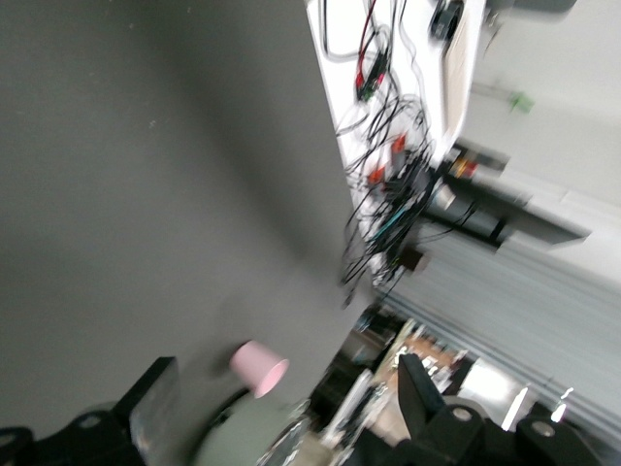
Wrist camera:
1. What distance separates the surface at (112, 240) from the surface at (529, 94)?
Roughly 2.601m.
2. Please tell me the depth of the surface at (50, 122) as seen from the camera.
Roughly 0.294m.
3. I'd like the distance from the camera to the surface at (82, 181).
Roughly 0.336m.
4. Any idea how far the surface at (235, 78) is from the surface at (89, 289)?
Roughly 0.280m.
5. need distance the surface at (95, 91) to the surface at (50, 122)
Roughly 0.044m.
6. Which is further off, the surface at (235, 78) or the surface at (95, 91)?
The surface at (235, 78).
